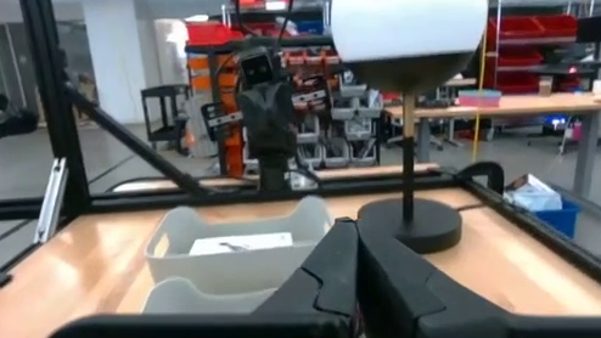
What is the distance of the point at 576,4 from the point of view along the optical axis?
4.49m

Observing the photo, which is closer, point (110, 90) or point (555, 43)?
point (555, 43)

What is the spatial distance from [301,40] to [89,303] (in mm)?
1924

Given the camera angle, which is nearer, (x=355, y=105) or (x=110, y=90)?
(x=355, y=105)

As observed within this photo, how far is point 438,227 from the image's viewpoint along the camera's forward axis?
534 millimetres

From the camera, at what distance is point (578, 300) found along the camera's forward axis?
0.40 m

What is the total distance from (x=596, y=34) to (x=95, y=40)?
210.46 inches

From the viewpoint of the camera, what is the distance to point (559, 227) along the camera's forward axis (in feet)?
6.86

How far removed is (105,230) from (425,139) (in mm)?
2296

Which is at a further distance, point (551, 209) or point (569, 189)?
point (569, 189)

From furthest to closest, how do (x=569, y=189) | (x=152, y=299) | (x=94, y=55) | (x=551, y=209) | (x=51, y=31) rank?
1. (x=94, y=55)
2. (x=569, y=189)
3. (x=551, y=209)
4. (x=51, y=31)
5. (x=152, y=299)

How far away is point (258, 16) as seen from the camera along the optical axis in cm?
337.9

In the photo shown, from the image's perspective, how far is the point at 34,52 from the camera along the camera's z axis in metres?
0.64

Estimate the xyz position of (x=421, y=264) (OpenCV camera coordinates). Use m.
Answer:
(0.023, 0.018, 0.074)

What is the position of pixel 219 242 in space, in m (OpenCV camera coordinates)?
(-0.100, 0.092, 0.495)

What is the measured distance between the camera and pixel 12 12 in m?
4.71

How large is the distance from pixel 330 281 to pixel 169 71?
17.238 ft

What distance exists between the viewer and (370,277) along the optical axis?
0.266 ft

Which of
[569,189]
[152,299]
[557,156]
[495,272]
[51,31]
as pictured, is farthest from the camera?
[557,156]

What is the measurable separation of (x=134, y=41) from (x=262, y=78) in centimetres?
481.3

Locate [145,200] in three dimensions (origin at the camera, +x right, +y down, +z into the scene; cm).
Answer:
(-28.6, 5.7, 73.7)

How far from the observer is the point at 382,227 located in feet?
1.78

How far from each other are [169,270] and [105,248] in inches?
10.14
